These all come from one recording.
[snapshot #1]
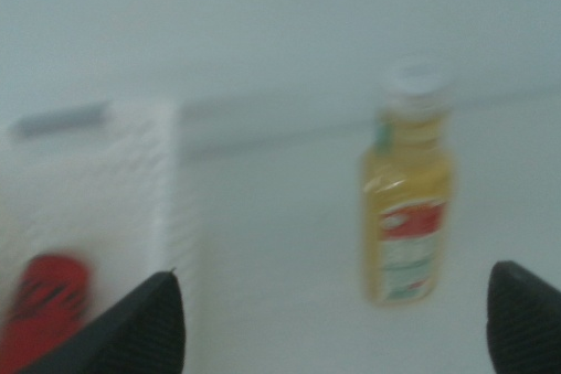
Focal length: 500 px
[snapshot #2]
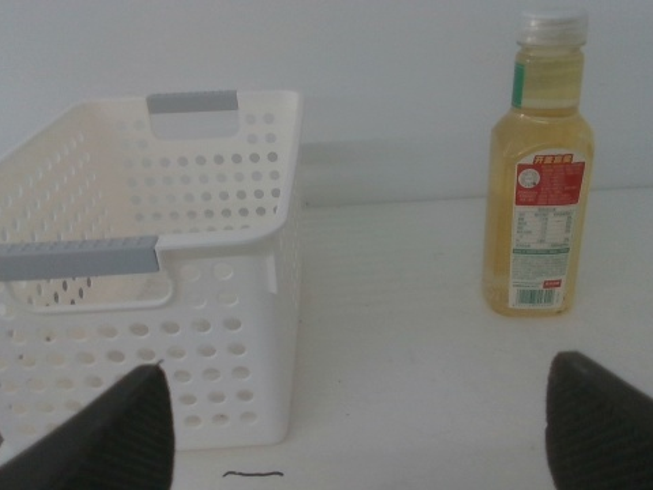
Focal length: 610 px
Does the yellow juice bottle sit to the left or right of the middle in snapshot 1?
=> right
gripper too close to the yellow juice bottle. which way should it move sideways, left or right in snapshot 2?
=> left
